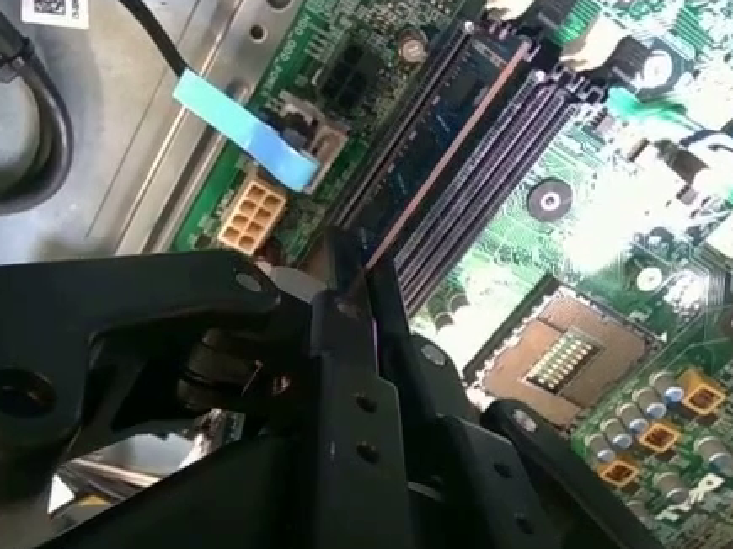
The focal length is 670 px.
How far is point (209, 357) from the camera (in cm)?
10.7
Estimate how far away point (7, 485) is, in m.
0.067
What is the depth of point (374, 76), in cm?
14.6
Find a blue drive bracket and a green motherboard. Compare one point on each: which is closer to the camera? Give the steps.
Blue drive bracket: pixel (292, 165), depth: about 14.6 cm
Green motherboard: pixel (629, 282), depth: about 18.9 cm
Comparison: 14.6 < 18.9
Closer: blue drive bracket
